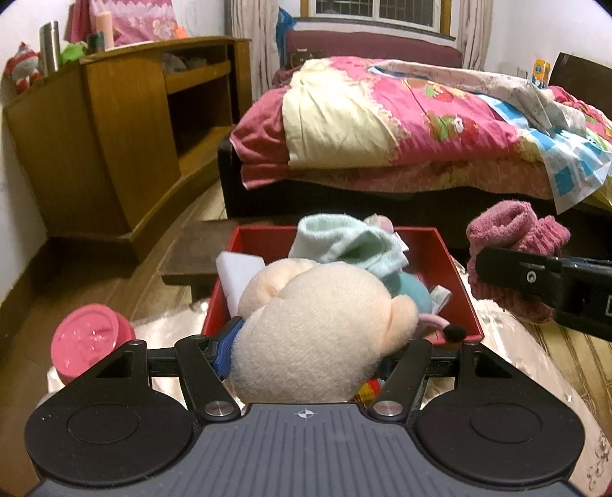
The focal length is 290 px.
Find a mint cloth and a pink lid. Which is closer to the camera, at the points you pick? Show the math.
Mint cloth: at (326, 239), depth ≈ 28.2 cm
Pink lid: at (86, 337), depth ≈ 16.6 cm
Compare the depths: 16.6 < 28.2
Closer: pink lid
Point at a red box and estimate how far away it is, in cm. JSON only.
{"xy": [430, 259], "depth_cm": 38.0}
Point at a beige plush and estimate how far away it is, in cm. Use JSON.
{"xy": [324, 330], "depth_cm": 9.6}
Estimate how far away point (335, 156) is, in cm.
44.5
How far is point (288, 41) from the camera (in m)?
2.061
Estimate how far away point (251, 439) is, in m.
0.051
